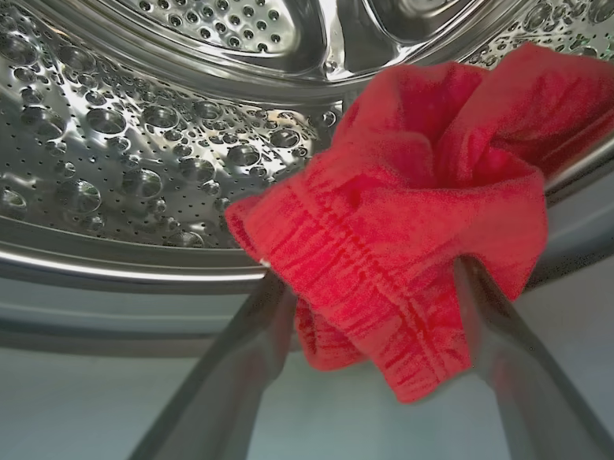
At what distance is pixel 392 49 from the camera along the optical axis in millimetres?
347

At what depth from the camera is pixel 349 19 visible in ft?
1.100

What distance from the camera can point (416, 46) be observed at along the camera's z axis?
1.115 ft

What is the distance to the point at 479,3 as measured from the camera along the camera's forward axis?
0.299 meters
